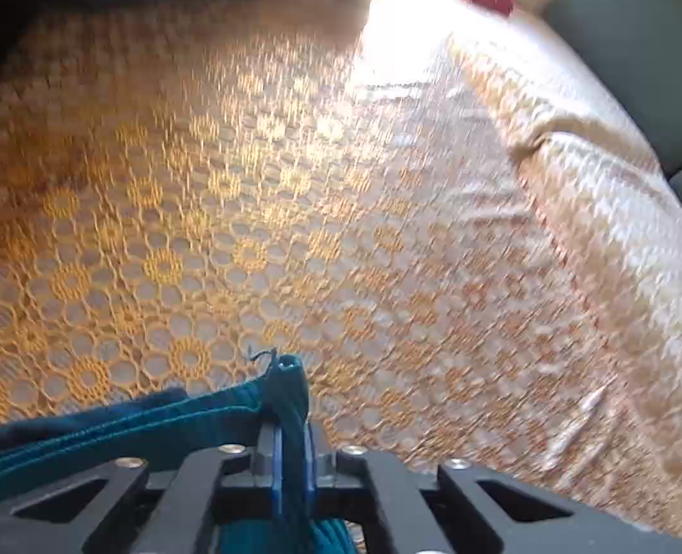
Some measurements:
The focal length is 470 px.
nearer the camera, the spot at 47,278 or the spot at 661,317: The spot at 47,278.
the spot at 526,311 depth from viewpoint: 315mm.
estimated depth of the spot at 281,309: 233mm.
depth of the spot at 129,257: 210mm.
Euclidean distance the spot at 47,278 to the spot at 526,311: 296mm.
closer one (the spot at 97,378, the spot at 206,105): The spot at 97,378.
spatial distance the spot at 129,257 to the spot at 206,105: 129mm.
